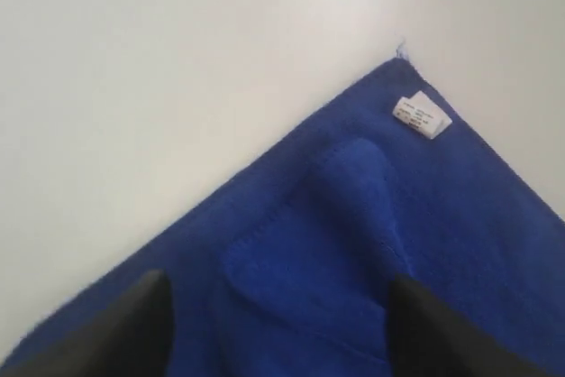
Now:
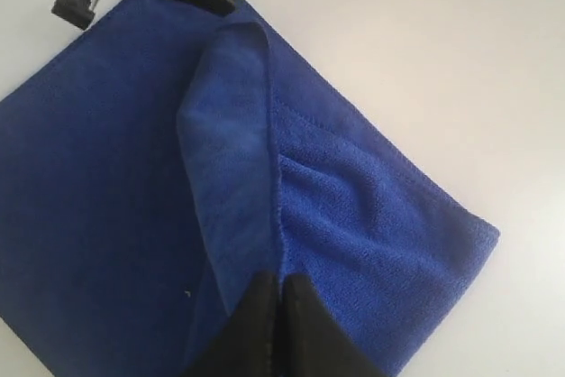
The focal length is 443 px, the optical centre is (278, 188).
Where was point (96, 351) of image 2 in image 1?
out of view
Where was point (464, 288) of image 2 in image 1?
out of view
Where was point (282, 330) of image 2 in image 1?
on the gripper
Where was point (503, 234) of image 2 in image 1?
out of view
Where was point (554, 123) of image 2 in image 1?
out of view
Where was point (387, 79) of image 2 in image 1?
out of view
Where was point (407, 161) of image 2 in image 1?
out of view
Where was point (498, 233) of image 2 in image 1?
out of view
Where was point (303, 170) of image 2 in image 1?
out of view
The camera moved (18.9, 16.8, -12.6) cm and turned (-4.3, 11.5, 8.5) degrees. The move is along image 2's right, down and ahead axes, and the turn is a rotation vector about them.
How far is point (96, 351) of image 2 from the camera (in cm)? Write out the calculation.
Same point in image 1: out of view, so can't triangulate
Estimated depth ≈ 30.3 cm
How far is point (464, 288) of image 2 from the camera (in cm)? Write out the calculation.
Same point in image 1: out of view, so can't triangulate
Estimated depth ≈ 32.1 cm
